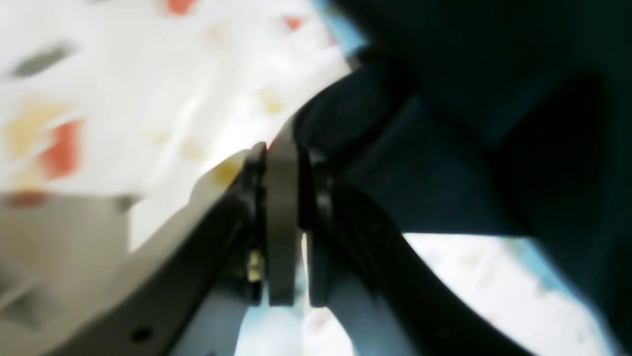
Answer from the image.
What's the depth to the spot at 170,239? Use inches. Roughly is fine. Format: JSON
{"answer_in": 4}

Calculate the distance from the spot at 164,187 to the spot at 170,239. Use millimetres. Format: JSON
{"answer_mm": 16}

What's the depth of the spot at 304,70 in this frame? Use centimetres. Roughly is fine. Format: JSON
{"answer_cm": 13}

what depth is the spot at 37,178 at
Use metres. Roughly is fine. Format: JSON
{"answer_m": 0.10}

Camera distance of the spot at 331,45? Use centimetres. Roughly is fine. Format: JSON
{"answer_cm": 13}

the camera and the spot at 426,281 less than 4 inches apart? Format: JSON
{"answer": true}

